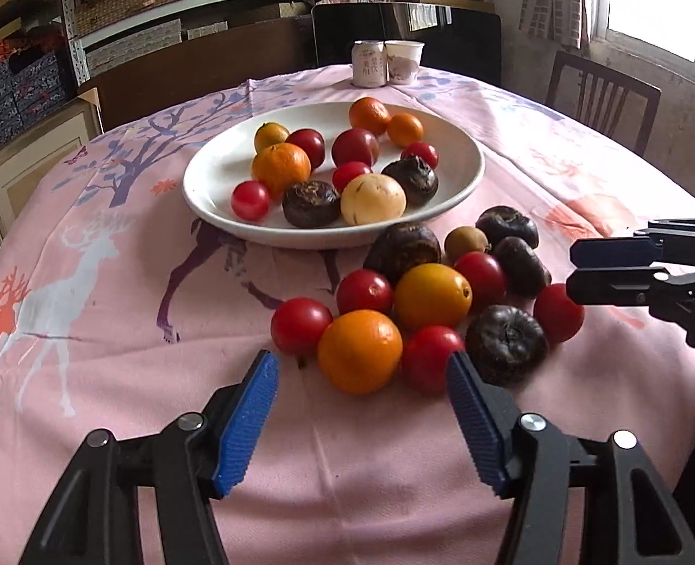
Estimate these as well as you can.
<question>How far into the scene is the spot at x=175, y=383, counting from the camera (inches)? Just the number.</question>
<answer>6.2</answer>
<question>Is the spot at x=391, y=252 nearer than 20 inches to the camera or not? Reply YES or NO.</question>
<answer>YES</answer>
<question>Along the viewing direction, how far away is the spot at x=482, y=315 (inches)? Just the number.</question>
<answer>5.9</answer>
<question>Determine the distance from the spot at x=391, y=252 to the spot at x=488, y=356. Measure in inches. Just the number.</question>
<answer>2.8</answer>
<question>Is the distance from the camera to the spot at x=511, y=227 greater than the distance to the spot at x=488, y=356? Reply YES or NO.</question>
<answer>YES</answer>
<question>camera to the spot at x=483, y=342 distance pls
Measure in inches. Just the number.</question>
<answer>5.5</answer>
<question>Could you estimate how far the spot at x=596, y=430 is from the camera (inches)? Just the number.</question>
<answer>4.4</answer>
